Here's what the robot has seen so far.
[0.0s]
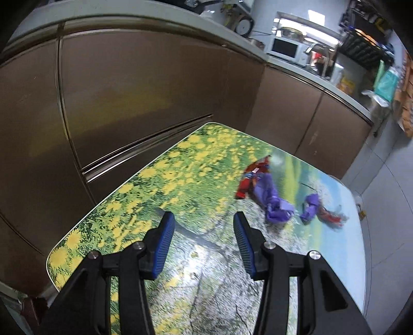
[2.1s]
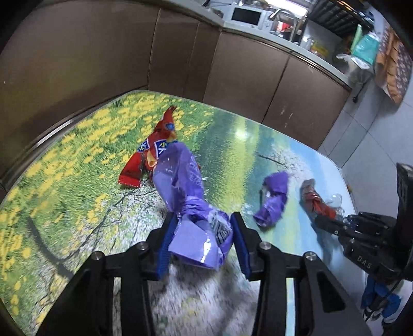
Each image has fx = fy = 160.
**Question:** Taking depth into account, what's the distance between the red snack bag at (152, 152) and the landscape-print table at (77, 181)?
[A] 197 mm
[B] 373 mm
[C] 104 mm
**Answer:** [C]

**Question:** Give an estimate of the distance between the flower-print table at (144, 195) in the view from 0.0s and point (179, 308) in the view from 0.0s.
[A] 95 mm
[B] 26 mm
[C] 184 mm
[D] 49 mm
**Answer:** [C]

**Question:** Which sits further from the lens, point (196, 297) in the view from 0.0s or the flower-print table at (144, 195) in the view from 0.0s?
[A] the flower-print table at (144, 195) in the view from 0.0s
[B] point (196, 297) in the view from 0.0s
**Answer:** [A]

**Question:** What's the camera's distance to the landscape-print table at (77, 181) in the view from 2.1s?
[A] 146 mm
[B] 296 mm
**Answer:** [A]

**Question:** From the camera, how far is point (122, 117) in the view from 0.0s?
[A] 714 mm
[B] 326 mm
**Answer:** [B]

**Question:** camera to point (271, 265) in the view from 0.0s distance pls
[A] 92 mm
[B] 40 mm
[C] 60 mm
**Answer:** [C]

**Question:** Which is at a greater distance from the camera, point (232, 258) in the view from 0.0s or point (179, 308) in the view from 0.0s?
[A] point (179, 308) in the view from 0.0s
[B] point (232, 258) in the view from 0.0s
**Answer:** [B]

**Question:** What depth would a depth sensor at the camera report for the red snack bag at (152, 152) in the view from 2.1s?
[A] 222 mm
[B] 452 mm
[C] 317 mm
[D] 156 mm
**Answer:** [D]

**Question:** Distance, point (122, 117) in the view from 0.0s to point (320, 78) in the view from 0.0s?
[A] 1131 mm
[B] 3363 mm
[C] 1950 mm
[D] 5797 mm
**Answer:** [A]

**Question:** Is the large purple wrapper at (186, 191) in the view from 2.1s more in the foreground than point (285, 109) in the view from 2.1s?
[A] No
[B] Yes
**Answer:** [B]

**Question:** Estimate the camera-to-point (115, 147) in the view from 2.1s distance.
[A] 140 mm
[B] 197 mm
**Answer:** [B]

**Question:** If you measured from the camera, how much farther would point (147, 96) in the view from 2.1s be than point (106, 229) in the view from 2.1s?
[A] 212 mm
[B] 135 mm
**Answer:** [A]

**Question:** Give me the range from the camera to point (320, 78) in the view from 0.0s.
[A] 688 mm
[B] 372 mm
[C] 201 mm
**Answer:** [A]

